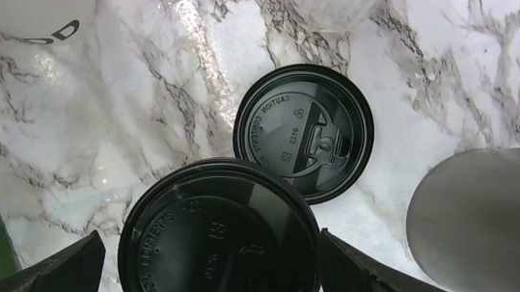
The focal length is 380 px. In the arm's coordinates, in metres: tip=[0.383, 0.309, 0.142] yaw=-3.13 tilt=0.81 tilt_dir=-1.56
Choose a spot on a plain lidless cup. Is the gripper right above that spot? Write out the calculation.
Plain lidless cup: at (41, 2)
Where the gripper would land: (209, 243)
Error right in the picture ≈ -0.088 m
Error up in the picture ≈ 0.117 m
Picture right, in the arm's axes = (cos(yaw), sin(yaw)) = (cos(-3.13), sin(-3.13)) = (-1.000, -0.012)
Picture up, in the arm's axes = (-sin(yaw), cos(yaw)) = (0.012, -1.000)
Move = error right × picture right + error up × picture up = -0.088 × (-1.000, -0.012) + 0.117 × (0.012, -1.000) = (0.089, -0.116) m
Goal = tip + move = (0.383, 0.309) + (0.089, -0.116) = (0.472, 0.193) m
Distance to move = √(0.089² + (-0.116)²) = 0.146 m
Lined up (within 0.02 m)? 0.146 ≥ 0.02, so no
